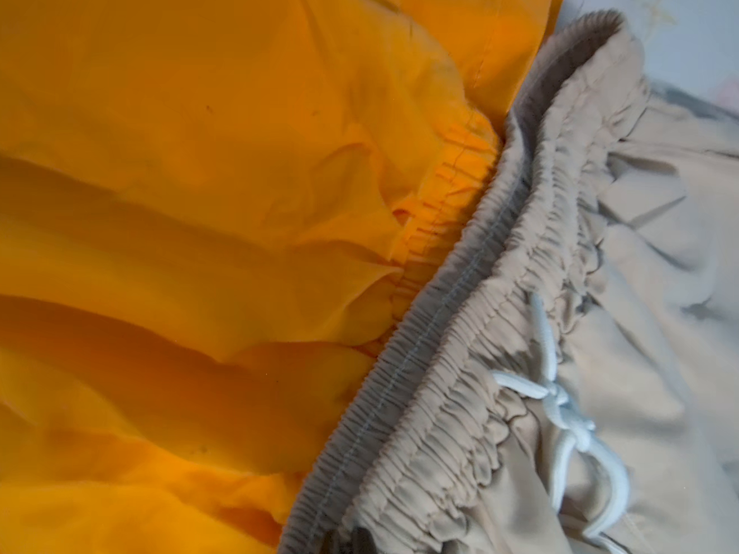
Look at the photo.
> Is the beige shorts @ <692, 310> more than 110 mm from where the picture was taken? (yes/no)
yes
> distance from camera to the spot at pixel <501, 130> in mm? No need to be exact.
Relative to the camera, the spot at pixel <501, 130> sits at a depth of 172 mm.
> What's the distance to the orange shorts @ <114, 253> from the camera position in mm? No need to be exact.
Looking through the camera, the orange shorts @ <114, 253> is about 125 mm away.
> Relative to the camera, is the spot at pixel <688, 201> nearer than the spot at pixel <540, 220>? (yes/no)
no
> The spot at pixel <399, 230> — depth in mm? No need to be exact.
Along the camera's viewing axis, the spot at pixel <399, 230> is 154 mm out.
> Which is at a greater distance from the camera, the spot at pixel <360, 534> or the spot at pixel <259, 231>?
Of the pair the spot at pixel <360, 534> and the spot at pixel <259, 231>, the one farther out is the spot at pixel <259, 231>.
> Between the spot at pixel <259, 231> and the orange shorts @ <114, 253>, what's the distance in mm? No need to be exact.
The segment joining the spot at pixel <259, 231> and the orange shorts @ <114, 253> has a length of 50 mm.
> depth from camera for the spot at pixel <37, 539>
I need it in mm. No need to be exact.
From the viewpoint of this photo, the spot at pixel <37, 539> is 121 mm away.
